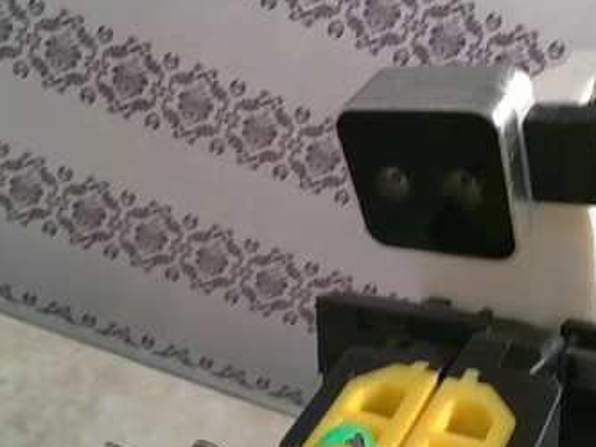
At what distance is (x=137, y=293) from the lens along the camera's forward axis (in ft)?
2.26

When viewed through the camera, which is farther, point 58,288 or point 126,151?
point 58,288

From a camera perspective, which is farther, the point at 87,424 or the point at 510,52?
the point at 510,52

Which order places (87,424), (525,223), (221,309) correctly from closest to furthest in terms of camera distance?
(525,223) → (87,424) → (221,309)

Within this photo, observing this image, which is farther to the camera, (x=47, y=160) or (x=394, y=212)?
(x=47, y=160)

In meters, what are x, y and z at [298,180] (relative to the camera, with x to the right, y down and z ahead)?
(0.002, -0.039, 0.639)

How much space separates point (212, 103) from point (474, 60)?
0.23 m

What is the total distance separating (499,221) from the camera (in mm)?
156

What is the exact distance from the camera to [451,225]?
164 millimetres

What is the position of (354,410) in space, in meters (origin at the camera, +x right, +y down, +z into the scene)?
(0.013, 0.042, 0.157)

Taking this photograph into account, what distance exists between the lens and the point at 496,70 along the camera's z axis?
156 mm

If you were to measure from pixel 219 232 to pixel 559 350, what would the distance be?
1.696 feet

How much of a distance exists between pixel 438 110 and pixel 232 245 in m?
0.53

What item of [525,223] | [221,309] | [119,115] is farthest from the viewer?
[221,309]

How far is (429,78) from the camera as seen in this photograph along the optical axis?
0.16 m

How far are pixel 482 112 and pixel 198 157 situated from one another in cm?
51.3

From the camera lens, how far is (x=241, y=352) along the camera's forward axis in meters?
0.70

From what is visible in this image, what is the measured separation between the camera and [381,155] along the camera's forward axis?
6.39 inches

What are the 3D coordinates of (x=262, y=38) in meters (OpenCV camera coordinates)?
(-0.028, -0.155, 0.601)

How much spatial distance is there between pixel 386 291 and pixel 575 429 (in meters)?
0.50

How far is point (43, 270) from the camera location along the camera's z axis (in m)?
0.69

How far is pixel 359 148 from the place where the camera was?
0.540 ft

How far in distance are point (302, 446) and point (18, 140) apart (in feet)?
1.87
